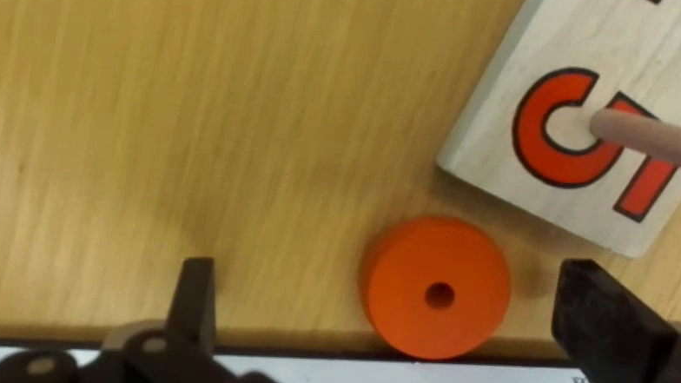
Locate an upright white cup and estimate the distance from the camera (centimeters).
no upright white cup visible
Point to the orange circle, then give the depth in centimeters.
<425, 267>, 15.8cm
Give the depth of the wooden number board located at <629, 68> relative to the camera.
roughly 14.8cm
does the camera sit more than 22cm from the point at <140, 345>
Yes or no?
no
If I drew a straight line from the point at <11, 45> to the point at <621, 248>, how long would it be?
roughly 15.2cm
